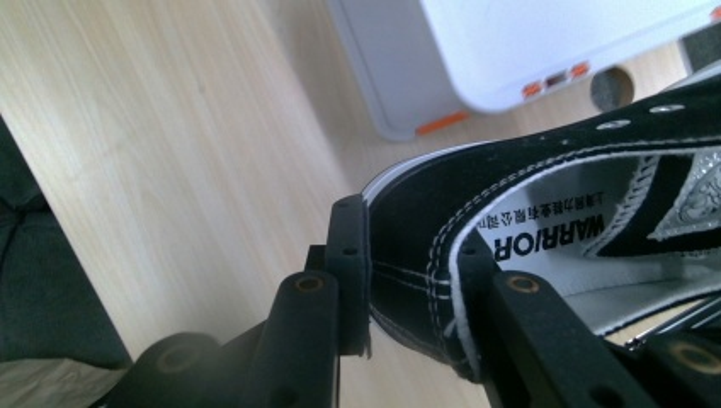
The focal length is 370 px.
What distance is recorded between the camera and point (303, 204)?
1.085 ft

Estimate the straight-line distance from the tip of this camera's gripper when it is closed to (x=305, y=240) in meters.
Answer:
0.23

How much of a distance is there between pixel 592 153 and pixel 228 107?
0.975 feet

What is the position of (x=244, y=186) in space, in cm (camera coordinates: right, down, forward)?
(-10.0, -1.6, 32.2)

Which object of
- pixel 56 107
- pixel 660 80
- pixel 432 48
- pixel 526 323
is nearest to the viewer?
pixel 526 323

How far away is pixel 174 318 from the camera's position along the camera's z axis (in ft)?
1.06

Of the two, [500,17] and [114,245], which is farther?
[114,245]

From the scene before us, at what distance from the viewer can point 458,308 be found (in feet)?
0.25

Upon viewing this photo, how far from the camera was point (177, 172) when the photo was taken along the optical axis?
31.3 cm

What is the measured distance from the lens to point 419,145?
13.43 inches

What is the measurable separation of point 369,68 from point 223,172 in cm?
15.6

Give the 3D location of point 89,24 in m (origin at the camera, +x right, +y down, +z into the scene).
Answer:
(-0.218, -0.146, 0.296)

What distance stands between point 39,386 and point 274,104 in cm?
38.6

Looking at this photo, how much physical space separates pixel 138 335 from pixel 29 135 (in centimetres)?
18.7

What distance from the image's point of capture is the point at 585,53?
17.0 centimetres

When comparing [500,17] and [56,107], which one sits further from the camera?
[56,107]

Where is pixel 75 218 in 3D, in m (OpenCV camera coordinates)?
(-0.236, 0.011, 0.305)

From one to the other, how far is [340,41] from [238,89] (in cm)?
9.8

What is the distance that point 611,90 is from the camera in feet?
1.21

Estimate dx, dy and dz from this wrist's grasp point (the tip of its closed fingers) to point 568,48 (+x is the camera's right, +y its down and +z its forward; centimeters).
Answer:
(8.8, -8.1, 5.7)

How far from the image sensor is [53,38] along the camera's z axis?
29.3cm

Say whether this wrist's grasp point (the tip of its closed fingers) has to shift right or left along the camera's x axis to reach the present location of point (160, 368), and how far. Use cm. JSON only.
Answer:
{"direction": "left", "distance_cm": 3.9}

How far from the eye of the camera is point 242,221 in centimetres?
32.4

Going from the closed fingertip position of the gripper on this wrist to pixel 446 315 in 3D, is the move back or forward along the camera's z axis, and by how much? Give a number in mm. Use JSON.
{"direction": "back", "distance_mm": 37}

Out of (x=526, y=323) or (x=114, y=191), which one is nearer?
(x=526, y=323)

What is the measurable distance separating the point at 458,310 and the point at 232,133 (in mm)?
287

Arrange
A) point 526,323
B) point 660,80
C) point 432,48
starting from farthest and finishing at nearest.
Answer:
1. point 660,80
2. point 432,48
3. point 526,323
